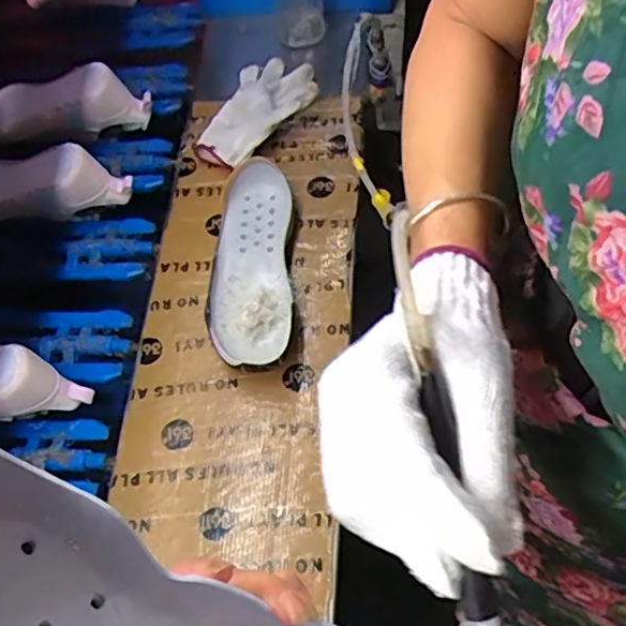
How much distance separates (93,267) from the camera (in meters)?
0.788

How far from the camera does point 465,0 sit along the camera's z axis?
384mm

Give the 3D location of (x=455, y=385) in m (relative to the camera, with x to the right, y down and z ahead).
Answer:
(0.059, 0.030, 0.264)

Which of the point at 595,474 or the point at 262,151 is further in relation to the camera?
the point at 262,151

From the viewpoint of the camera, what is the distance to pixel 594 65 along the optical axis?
0.213 meters

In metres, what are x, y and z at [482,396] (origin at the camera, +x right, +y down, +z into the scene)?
(0.070, 0.034, 0.261)

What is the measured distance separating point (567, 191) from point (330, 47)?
0.699 m

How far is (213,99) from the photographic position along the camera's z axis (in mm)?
843

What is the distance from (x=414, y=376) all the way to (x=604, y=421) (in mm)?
120

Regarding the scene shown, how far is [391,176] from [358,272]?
0.247 metres

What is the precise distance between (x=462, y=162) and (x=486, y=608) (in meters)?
0.232

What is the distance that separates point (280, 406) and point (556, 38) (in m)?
0.484

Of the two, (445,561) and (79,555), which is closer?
(79,555)

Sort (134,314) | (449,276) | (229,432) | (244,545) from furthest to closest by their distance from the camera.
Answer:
(134,314)
(229,432)
(244,545)
(449,276)

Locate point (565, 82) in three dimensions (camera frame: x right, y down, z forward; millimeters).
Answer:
(85, -78, 222)

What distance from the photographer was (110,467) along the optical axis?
2.205 ft

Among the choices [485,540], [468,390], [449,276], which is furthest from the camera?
[449,276]

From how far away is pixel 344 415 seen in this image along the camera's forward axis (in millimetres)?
277

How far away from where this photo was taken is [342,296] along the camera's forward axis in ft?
2.355

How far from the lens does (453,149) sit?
36.4cm

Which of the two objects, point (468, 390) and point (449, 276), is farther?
point (449, 276)

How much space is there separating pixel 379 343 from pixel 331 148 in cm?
57.1

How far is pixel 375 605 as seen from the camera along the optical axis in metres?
0.921
